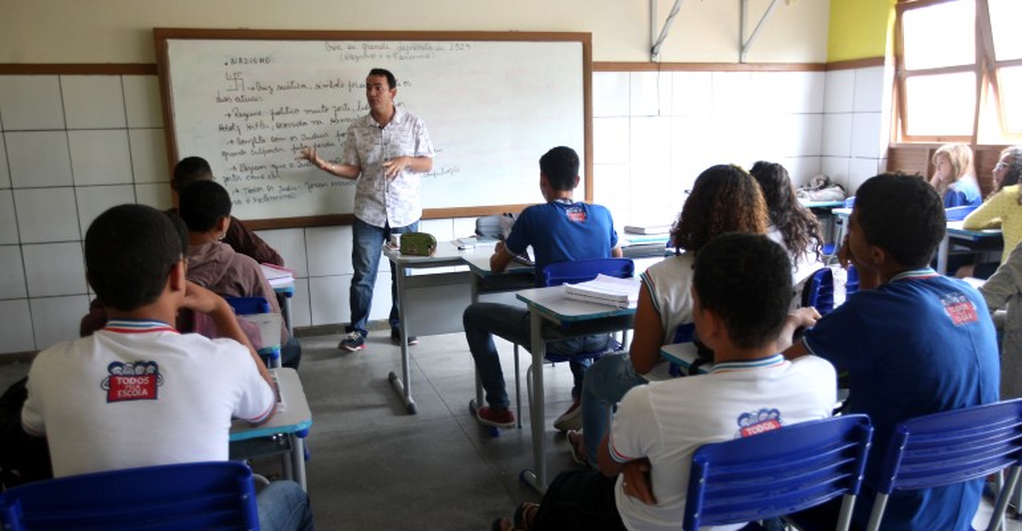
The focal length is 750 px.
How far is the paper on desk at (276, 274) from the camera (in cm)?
320.1
